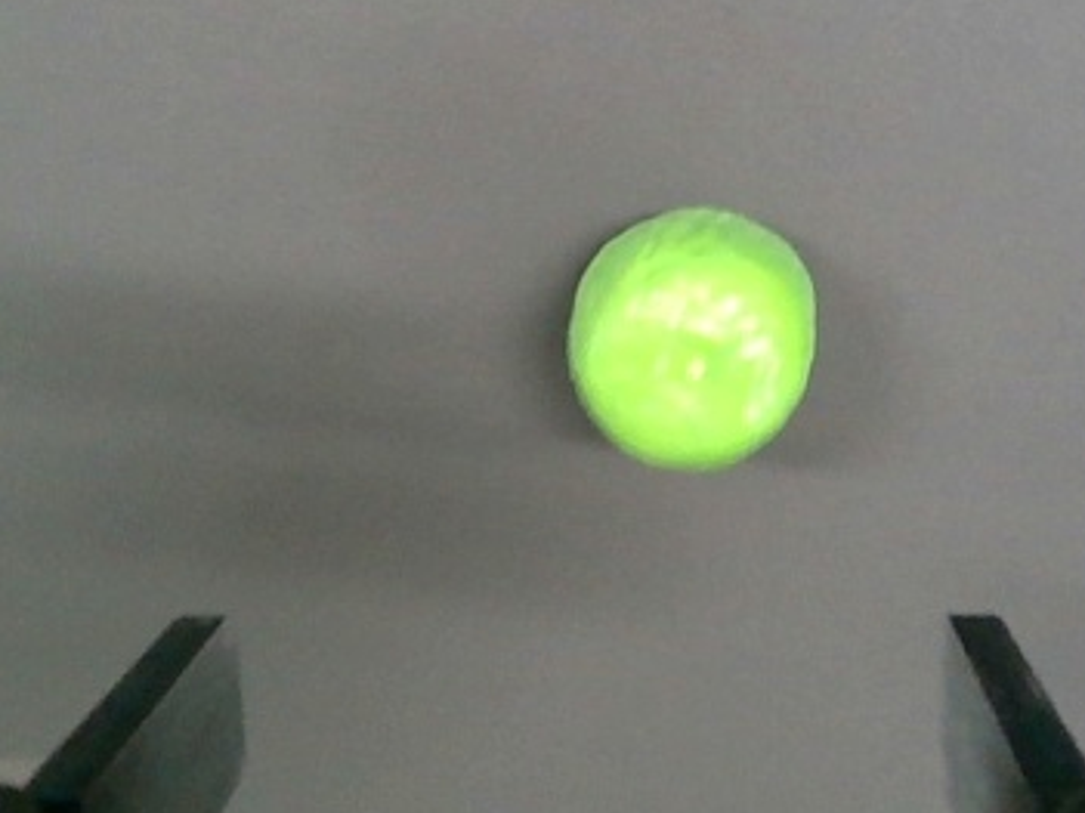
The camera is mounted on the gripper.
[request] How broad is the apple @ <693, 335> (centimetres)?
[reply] ~7 cm
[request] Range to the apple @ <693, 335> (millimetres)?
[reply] ~328 mm
